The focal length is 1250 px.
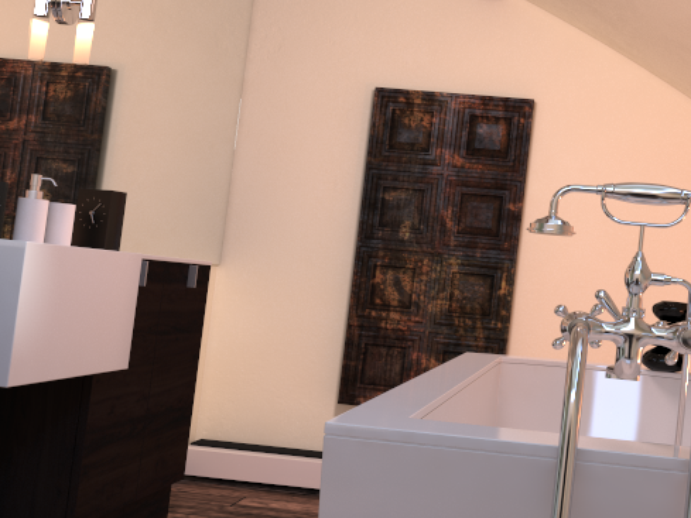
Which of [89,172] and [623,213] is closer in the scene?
[89,172]

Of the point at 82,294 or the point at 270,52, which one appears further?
the point at 270,52

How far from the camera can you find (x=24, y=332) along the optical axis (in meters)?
2.39

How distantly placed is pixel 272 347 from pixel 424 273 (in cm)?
70

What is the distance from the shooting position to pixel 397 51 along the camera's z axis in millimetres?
5109

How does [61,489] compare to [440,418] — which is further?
[61,489]

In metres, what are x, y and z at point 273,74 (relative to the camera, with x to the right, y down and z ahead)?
(-0.29, -0.76, 5.19)

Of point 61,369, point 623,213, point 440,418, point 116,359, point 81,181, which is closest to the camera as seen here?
point 440,418

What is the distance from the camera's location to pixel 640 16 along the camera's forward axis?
13.7 feet

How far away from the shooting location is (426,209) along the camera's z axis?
16.4ft

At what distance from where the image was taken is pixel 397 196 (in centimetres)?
500

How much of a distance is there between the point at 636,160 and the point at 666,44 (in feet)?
2.28

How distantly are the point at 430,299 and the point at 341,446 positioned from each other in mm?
3401

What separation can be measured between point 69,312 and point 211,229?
2.43m

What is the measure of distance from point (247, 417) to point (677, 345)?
3.53m

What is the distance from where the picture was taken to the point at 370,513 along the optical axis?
159cm

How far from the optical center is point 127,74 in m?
3.95

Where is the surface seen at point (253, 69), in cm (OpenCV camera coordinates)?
(-38, -78, 521)

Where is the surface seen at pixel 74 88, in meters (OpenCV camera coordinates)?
(-0.75, -0.48, 3.57)

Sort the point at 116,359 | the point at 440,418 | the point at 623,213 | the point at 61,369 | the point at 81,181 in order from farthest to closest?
the point at 623,213, the point at 81,181, the point at 116,359, the point at 61,369, the point at 440,418

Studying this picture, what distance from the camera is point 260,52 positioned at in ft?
17.1

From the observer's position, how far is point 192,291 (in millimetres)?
3635

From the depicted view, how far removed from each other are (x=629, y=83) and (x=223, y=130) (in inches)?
64.1
